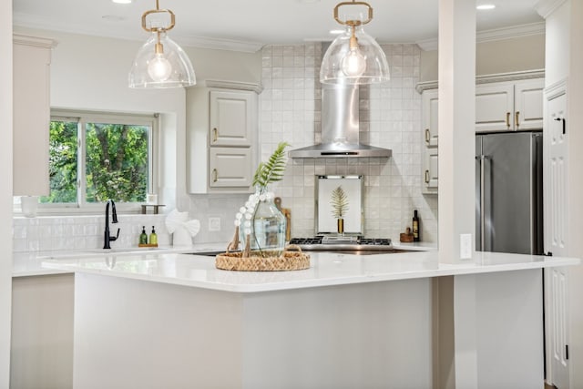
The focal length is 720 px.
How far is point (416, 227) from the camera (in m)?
6.277
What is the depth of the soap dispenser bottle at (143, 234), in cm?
571.5
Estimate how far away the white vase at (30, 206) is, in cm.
520.3
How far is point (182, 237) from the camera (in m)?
5.879
